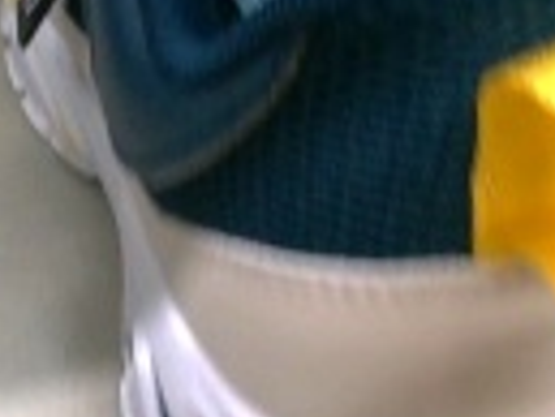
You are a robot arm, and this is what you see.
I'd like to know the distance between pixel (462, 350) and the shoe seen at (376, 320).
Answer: 0.011 m
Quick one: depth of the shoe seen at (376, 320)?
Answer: 0.101 m
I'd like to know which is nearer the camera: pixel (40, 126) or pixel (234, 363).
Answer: Pixel (234, 363)
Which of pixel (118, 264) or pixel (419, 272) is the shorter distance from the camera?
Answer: Pixel (419, 272)
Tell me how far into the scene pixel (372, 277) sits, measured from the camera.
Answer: 0.098 m
